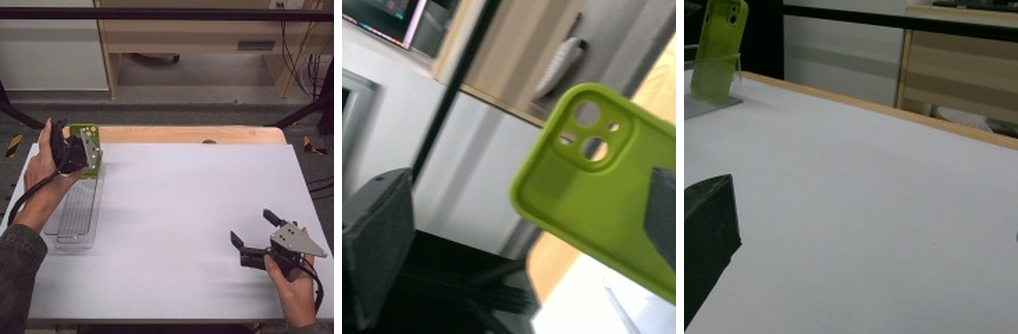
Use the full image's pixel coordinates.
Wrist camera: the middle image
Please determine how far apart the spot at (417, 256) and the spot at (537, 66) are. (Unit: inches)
Somewhere around 37.1in.
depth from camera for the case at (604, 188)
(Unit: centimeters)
Close to 16.0cm.
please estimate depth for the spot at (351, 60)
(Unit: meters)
It's 1.069m away.
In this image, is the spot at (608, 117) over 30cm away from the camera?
no
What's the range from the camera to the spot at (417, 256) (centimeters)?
122.6cm from the camera.
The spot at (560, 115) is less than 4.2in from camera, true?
no
